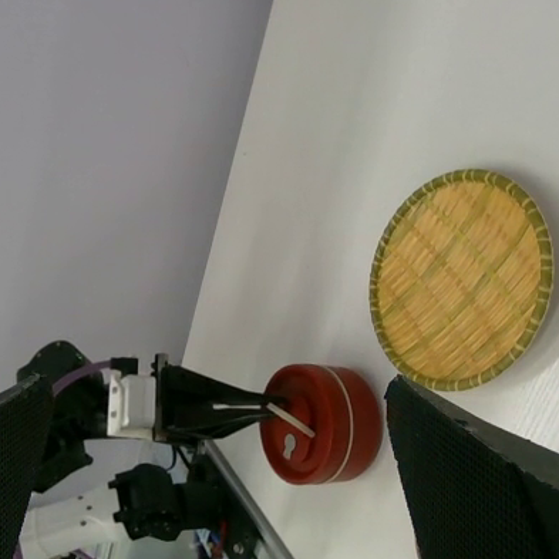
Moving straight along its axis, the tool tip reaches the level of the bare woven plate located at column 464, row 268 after nine inches.
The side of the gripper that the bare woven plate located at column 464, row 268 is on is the right.
